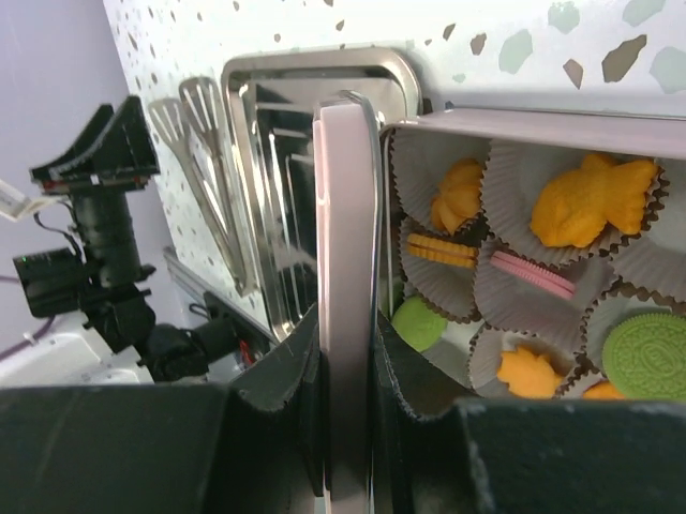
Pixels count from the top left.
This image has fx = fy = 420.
1. Work out how far the open square tin seen at x=579, y=129 is from the camera's viewpoint.
(A) 264 millimeters
(B) 170 millimeters
(C) 408 millimeters
(D) 630 millimeters
B
2. Where along the depth axis is the lid seen at x=345, y=214, counting from the camera?
(A) 48 millimeters
(B) 87 millimeters
(C) 160 millimeters
B
3. Tell me how far into the scene the cookies seen at x=584, y=203 sits, measured from the camera.
(A) 179 millimeters
(B) 983 millimeters
(C) 316 millimeters
(D) 558 millimeters
A
4. Would you say the point at x=477, y=409 lies more than 13 millimeters from where the camera is?
(A) Yes
(B) No
A
5. Judging from the image, how far is the open square tin seen at x=579, y=129 from the cookies seen at x=584, y=203?
(A) 64 millimeters
(B) 130 millimeters
(C) 263 millimeters
(D) 32 millimeters
D
